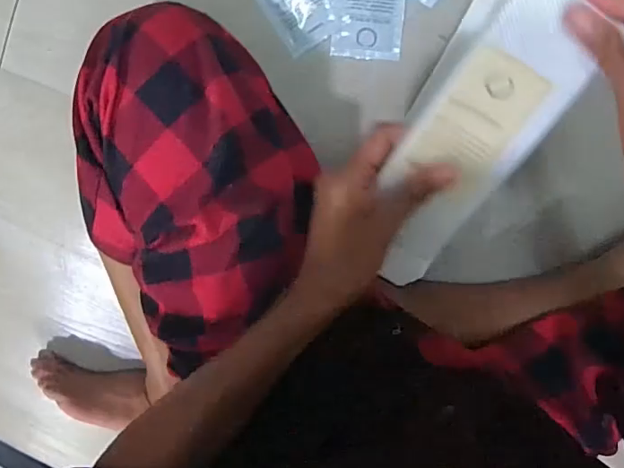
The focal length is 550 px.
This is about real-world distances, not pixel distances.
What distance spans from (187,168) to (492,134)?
200 mm

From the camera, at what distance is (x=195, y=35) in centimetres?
37.9

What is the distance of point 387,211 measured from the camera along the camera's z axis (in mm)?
313

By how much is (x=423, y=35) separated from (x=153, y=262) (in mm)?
286

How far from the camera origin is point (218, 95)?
37.4 centimetres

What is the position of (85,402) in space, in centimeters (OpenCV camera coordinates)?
(-22.4, 17.3, 50.1)

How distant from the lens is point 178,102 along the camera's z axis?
14.59 inches

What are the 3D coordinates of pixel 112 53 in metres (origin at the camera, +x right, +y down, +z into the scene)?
(-0.143, -0.125, 0.359)

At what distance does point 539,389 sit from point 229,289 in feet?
0.876

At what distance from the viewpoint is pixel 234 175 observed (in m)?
0.368

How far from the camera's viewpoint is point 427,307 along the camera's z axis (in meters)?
0.478

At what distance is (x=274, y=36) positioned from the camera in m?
0.446

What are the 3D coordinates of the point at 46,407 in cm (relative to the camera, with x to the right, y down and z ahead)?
(-32.3, 22.1, 59.9)

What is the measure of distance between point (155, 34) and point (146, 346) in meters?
0.272

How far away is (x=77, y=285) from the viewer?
0.537 m

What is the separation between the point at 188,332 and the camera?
396mm
